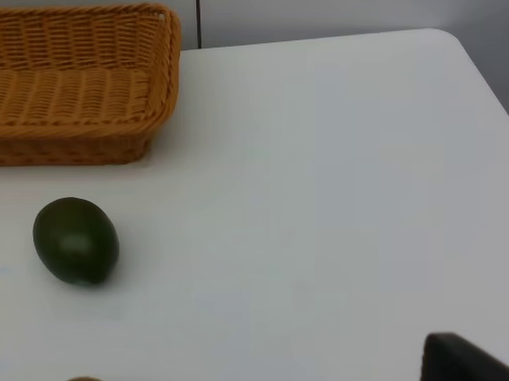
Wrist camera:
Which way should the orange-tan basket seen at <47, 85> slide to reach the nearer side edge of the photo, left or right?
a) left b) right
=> a
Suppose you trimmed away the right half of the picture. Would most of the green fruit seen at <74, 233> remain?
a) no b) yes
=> b
